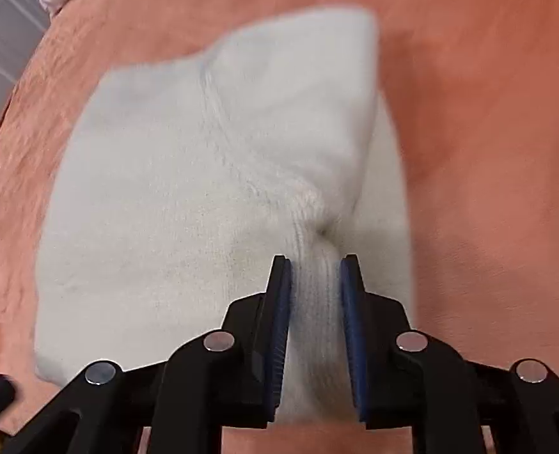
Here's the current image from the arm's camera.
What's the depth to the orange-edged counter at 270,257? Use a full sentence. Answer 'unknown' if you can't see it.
unknown

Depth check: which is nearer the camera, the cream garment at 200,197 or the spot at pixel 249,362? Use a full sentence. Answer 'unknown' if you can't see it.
Comparing the cream garment at 200,197 with the spot at pixel 249,362, the nearer to the camera is the spot at pixel 249,362.

